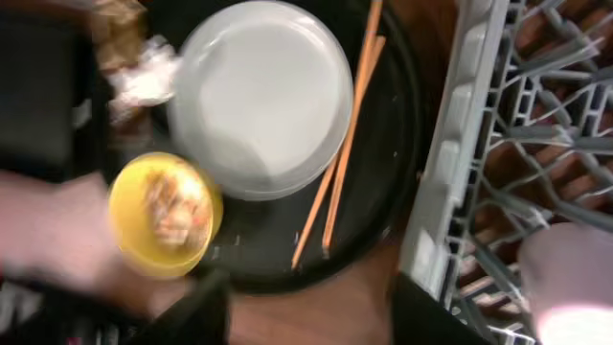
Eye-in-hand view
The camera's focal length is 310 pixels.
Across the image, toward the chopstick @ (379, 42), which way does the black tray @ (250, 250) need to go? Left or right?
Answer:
Right
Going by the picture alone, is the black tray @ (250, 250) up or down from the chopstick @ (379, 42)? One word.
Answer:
Down
